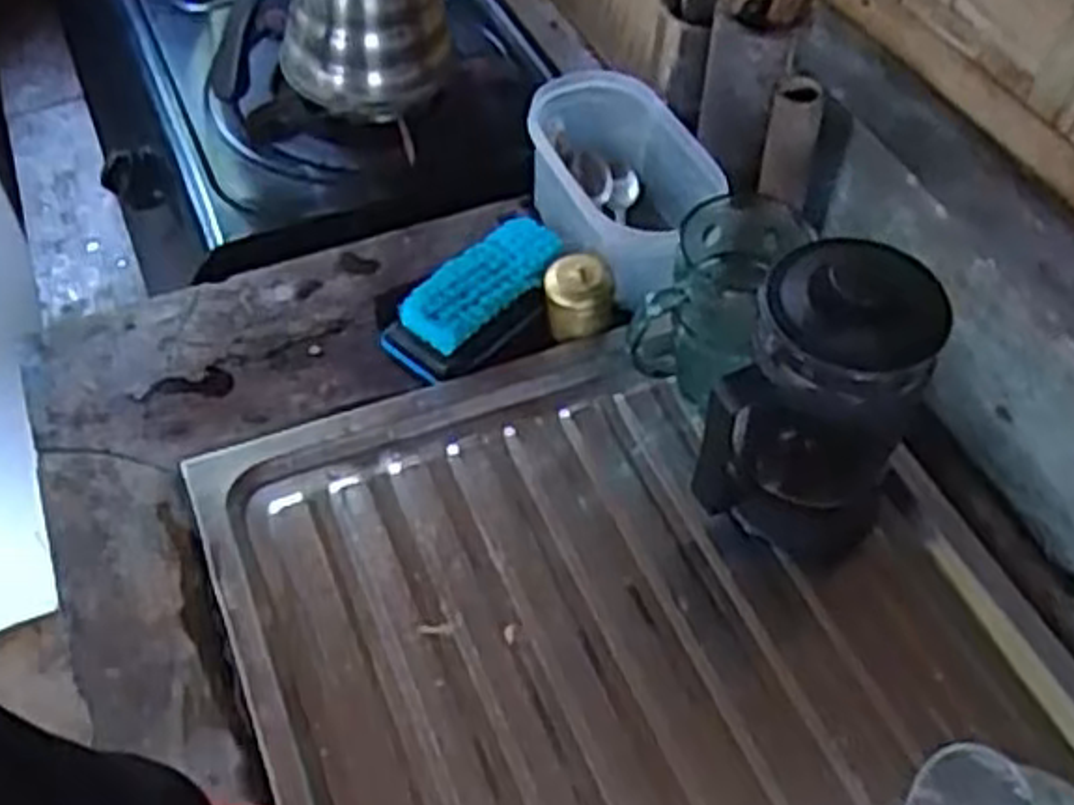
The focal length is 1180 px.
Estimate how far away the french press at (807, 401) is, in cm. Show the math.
Opposite edges: (884, 243), (763, 542)
Physical size: about 17.0 cm
Size in pixels = sqrt((884 - 763)^2 + (542 - 243)^2) = 323 px
Distance = focal length * physical size / size in pixels = 1180 * 17.0 / 323 = 62.1 cm
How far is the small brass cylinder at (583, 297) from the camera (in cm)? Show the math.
Opposite edges: (577, 252), (577, 340)
Physical size: about 5.8 cm
Size in pixels = 340 - 252 = 88 px
Distance = focal length * physical size / size in pixels = 1180 * 5.8 / 88 = 77.8 cm
